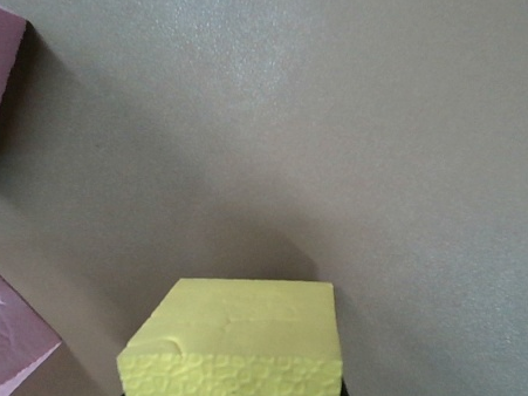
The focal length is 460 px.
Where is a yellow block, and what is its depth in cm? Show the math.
Position in the image: (230, 371)
Opposite edges: (124, 390), (340, 390)
Size in the image = 340 - 124 = 216 px
Physical size ≈ 5.7 cm
Distance = focal length · physical size / size in the image = 460 · 5.7 / 216 = 12.1 cm
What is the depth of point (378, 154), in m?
0.174
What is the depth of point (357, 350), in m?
0.189
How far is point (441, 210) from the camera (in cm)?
17.6
